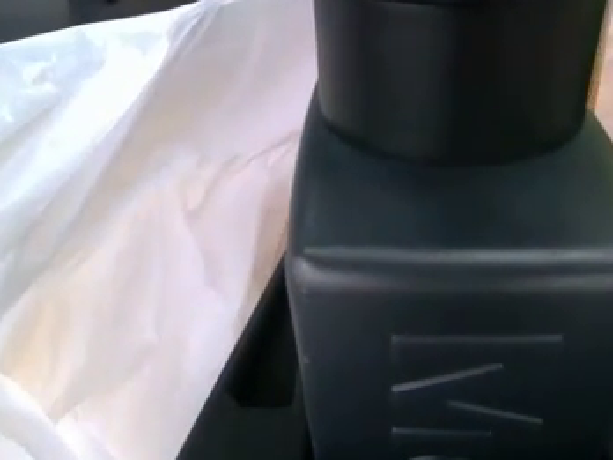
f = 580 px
So how far away from us is the black bottle @ (467, 293) in this picture? No need to be exact.
Answer:
52mm
So how far away from us is the surface at (41, 120) in this picture? No need to be exact.
Answer:
136mm
So how far away from us is the surface at (221, 416) in this picture? No need to be exact.
Answer:
77mm
So how far away from us is the surface at (404, 404) in this picture? No need to be exact.
Answer:
61mm
So how far away from us is the surface at (592, 381) in this picture? No need to be exact.
Answer:
56mm
So how far away from us is the surface at (453, 291) in this picture? No need to be exact.
Answer:
52mm
camera to the surface at (409, 400) distance pls
No need to be exact.
Answer:
60mm
